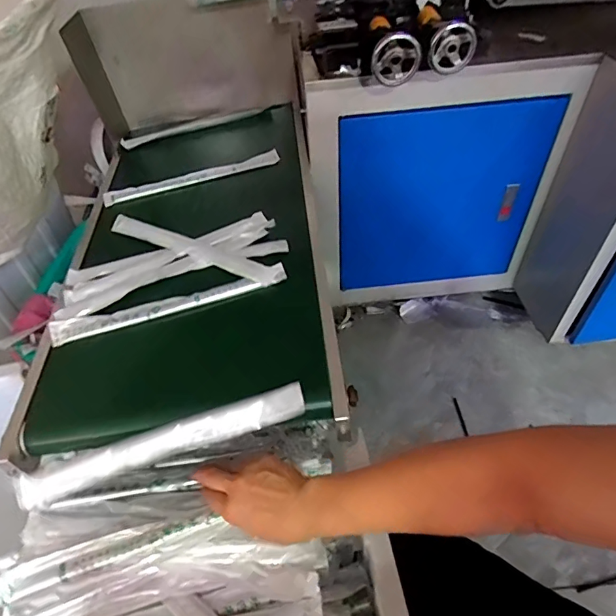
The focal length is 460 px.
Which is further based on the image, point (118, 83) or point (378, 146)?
point (118, 83)

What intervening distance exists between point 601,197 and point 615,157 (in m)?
0.084

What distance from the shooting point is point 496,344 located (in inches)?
41.31

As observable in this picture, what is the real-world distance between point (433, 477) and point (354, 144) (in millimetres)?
559

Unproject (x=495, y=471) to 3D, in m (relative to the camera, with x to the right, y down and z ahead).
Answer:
(0.133, 0.116, 0.327)

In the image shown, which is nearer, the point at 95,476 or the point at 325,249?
the point at 95,476

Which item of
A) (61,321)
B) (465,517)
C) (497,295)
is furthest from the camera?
(497,295)

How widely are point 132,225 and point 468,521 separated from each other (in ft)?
1.863

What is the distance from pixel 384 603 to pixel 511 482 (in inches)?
6.70

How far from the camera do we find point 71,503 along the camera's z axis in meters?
0.475

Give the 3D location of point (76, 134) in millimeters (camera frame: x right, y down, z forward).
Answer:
(-537, -404, 1070)

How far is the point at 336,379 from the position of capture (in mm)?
480

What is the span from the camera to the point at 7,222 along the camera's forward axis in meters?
0.613

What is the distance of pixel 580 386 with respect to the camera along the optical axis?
1032 mm

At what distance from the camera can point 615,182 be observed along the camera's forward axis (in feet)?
2.370

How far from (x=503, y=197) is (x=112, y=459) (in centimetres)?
77.1

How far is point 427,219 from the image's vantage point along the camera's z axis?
3.028ft

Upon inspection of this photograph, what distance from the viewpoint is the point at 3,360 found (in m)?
0.786

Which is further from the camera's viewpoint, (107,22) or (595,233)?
(595,233)

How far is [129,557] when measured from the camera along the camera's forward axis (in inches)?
16.90

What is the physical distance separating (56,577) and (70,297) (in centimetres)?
31.5

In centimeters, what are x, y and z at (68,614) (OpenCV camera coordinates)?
(-22.2, 28.4, 42.7)

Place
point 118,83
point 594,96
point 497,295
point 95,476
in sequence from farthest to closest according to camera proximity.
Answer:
point 497,295 > point 118,83 > point 594,96 > point 95,476
